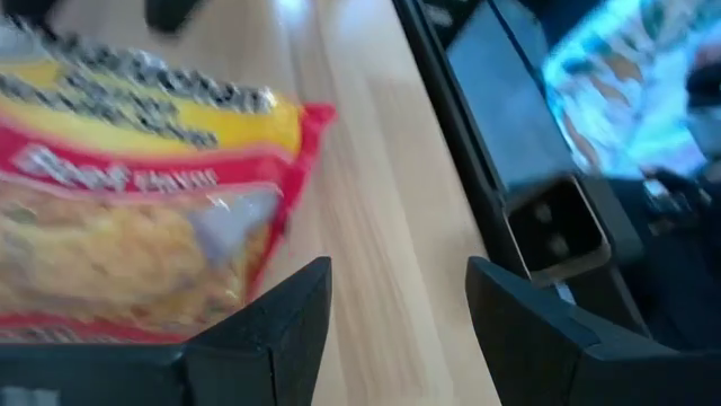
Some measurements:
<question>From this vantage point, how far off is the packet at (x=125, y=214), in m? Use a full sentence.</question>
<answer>Measured from the camera, the packet at (x=125, y=214) is 0.107 m away.</answer>
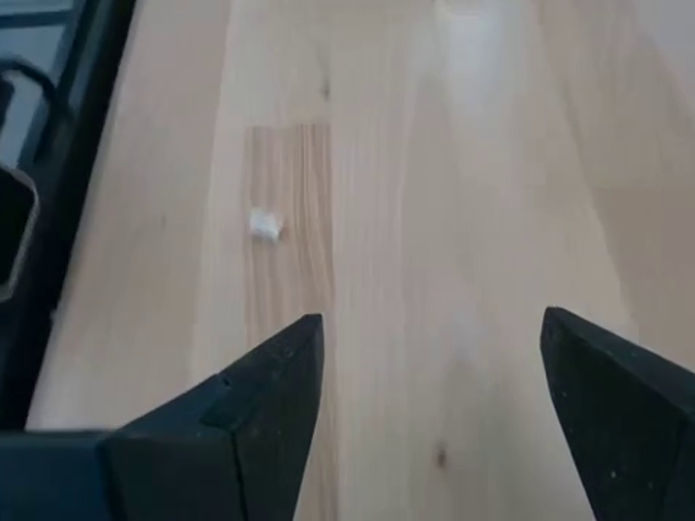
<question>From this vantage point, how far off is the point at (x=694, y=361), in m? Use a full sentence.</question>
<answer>Measured from the camera, the point at (x=694, y=361) is 0.134 m away.</answer>
